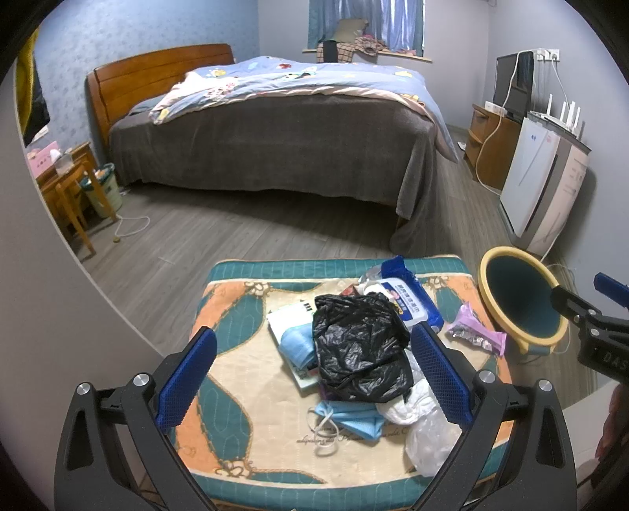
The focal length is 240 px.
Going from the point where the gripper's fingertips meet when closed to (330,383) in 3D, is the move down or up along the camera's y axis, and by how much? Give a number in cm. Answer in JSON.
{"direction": "down", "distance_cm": 10.1}

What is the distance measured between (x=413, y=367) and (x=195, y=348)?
28.0 centimetres

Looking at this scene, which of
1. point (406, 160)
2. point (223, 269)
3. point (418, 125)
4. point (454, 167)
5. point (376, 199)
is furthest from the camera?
point (454, 167)

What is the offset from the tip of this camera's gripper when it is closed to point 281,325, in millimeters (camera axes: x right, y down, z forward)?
(-49, 63, 217)

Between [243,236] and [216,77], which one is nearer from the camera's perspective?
[243,236]

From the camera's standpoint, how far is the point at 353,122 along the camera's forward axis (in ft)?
2.105

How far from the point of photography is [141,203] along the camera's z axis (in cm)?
112.7

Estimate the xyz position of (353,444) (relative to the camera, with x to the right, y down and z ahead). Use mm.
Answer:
(48, 229, 234)

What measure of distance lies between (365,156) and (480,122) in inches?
47.55

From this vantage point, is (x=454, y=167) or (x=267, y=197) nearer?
(x=267, y=197)

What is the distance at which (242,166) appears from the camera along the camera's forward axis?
88.0cm

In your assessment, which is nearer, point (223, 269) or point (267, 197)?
point (223, 269)

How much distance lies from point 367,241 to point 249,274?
0.531 meters

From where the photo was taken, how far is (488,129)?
3.430 ft

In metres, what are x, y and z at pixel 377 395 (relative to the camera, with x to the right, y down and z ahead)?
(0.068, 0.148, 0.229)

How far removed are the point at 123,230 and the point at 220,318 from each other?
1057mm

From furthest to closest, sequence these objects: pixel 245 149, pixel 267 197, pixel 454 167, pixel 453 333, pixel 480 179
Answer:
pixel 454 167
pixel 480 179
pixel 267 197
pixel 245 149
pixel 453 333

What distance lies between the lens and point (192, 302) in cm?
67.4

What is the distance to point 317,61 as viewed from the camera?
7.603ft

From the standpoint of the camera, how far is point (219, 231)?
2.987 feet

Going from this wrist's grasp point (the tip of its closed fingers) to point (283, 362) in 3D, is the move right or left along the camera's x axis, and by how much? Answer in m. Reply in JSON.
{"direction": "left", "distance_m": 0.045}

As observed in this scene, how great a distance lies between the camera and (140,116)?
989mm

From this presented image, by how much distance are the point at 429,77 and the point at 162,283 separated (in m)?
3.254

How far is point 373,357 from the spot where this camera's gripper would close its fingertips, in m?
0.158

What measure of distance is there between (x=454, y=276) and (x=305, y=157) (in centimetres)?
59.8

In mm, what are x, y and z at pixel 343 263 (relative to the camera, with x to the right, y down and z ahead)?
(52, 8, 444)

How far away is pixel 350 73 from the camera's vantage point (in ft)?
2.164
